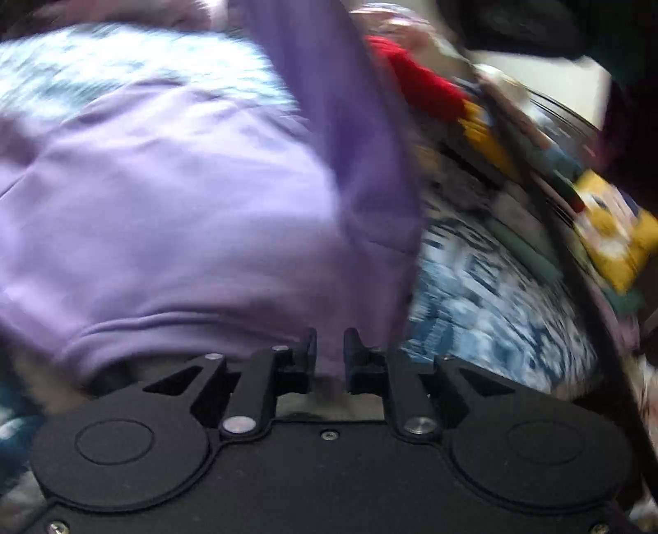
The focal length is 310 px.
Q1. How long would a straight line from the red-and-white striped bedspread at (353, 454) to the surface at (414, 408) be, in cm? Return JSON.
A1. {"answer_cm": null}

Q2. Locate the lilac sweatshirt and estimate the distance from the camera (cm). Return JSON.
A2. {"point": [173, 214], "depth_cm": 19.5}

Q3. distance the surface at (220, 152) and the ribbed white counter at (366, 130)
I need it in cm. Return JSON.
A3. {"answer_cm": null}

